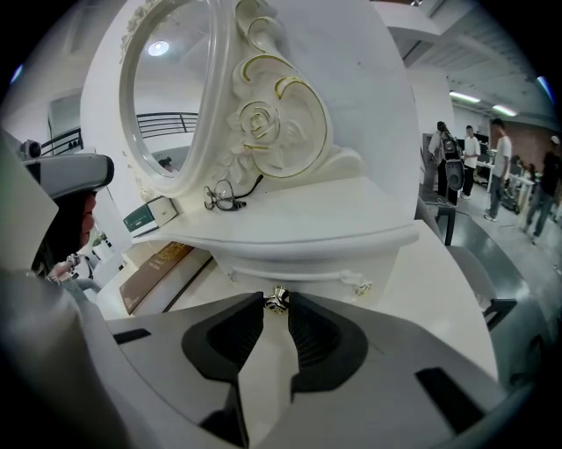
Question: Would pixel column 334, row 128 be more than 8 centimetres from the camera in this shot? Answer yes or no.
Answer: Yes.

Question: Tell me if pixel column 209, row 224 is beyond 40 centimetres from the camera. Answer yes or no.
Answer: No.

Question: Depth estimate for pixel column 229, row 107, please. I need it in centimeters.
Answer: 15.0 centimetres.

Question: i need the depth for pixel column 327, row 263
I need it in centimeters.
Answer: 9.2 centimetres.

